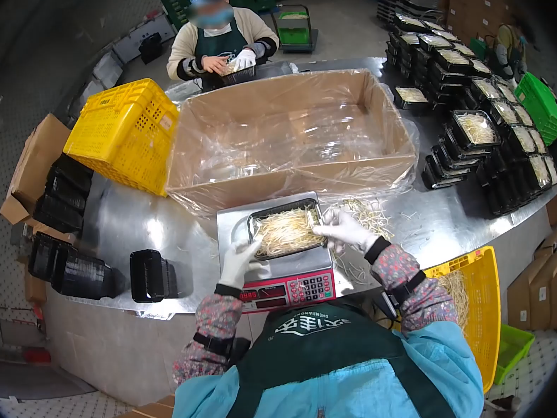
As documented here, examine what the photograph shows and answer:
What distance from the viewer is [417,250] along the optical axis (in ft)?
1.984

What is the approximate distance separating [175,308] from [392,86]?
1.851m

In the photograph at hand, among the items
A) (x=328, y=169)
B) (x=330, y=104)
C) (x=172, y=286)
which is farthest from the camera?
(x=330, y=104)

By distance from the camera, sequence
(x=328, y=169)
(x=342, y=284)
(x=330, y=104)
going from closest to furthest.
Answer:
(x=328, y=169)
(x=342, y=284)
(x=330, y=104)

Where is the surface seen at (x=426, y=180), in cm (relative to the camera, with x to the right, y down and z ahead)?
(55.5, -10.3, 67.4)

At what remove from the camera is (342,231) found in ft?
1.506

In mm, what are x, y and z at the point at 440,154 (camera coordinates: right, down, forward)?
(549, -181, 569)

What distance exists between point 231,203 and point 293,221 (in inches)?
8.64

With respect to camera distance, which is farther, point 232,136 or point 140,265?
point 232,136

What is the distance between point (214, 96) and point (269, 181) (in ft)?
1.531

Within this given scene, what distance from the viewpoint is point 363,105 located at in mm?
803

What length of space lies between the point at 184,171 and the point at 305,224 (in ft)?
1.473

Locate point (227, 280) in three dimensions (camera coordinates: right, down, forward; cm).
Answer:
(-10.7, 15.2, 44.0)

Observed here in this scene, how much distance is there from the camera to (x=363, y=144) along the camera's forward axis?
0.755 meters

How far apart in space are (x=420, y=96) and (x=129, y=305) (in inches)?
60.94

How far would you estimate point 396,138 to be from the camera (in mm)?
582

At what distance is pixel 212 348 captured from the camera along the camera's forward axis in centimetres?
35.6

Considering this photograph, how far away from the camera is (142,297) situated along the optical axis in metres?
0.611

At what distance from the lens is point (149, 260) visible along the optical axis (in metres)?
0.680

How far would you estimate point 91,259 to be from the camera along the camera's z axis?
2.012 feet

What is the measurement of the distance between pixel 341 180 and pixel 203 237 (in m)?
0.488

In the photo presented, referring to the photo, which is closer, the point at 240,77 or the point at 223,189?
the point at 223,189
